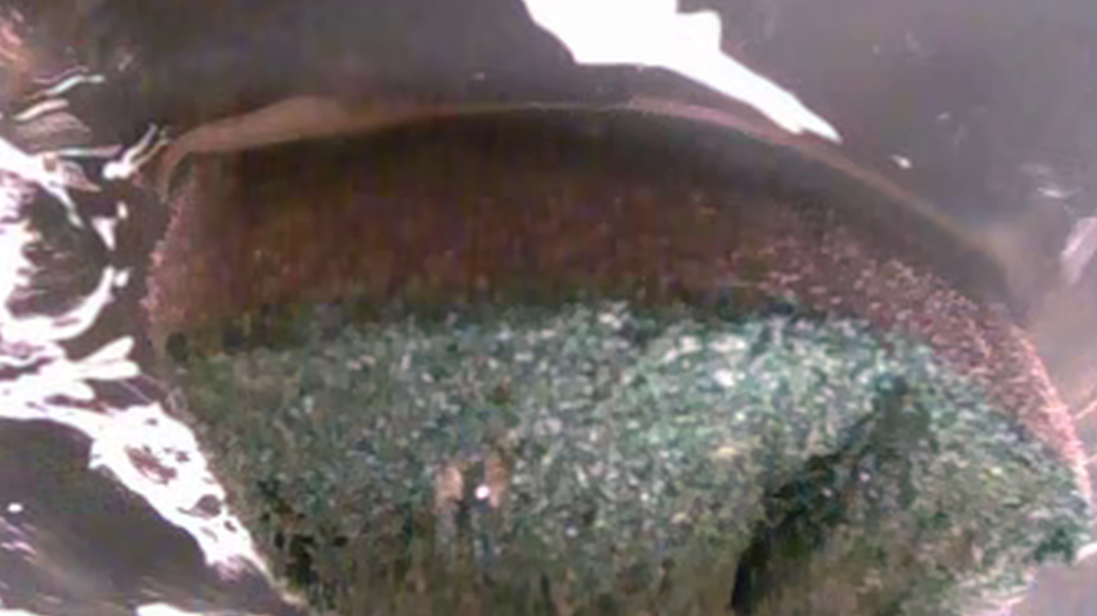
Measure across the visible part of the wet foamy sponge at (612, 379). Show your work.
Physical span: about 4.3 cm
Opposite edges: (306, 598), (837, 219)
Span in the image = sqrt((837 - 306)^2 + (598 - 219)^2) = 652 px
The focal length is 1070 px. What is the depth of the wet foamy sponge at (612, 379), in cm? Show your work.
Depth = focal length * physical span / span in the image = 1070 * 4.3 / 652 = 7.1 cm
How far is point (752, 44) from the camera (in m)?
0.064
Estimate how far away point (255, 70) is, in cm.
6.4
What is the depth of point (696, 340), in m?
0.062
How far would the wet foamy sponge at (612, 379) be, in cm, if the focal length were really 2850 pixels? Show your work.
Depth = focal length * physical span / span in the image = 2850 * 4.3 / 652 = 18.8 cm
